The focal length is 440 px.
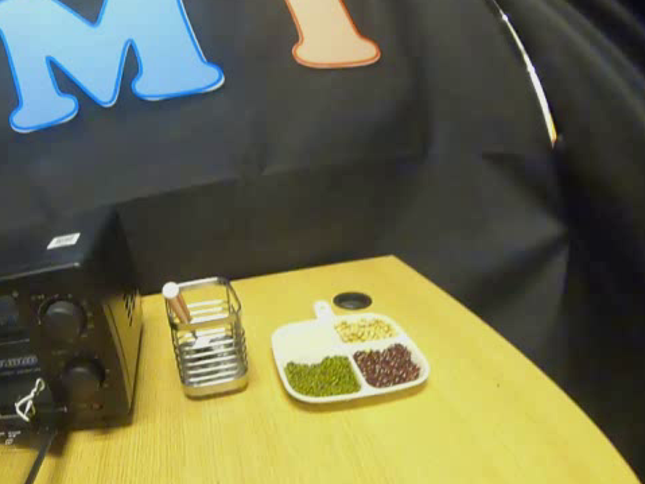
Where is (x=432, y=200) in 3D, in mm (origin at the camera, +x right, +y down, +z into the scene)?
(210, -92, 785)

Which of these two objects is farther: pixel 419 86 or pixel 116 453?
pixel 419 86

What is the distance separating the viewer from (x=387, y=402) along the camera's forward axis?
382 millimetres

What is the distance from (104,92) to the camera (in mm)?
574

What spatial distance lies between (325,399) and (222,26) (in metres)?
0.618

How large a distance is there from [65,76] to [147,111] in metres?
0.145

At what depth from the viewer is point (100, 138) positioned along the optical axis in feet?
1.925

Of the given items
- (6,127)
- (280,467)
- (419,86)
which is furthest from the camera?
(419,86)

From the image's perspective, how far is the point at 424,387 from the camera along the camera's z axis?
15.88 inches

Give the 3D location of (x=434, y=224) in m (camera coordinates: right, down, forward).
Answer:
(0.212, -0.045, 0.795)

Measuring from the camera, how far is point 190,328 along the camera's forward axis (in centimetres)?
39.6

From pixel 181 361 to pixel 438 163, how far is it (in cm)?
60.5

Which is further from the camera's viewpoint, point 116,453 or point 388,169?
point 388,169

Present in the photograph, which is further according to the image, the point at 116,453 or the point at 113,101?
the point at 113,101

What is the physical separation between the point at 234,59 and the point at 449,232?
488 millimetres

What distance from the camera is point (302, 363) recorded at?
16.80 inches

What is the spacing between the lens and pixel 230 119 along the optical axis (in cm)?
64.9

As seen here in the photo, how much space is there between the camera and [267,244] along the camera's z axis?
2.322 feet

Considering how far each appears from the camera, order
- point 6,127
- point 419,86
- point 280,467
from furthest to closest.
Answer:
point 419,86 > point 6,127 > point 280,467

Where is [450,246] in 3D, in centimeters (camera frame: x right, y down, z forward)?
(24.9, -0.4, 81.0)

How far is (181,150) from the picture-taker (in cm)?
63.3

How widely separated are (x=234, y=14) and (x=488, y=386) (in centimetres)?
66.5

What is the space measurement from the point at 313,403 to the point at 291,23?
2.099 feet
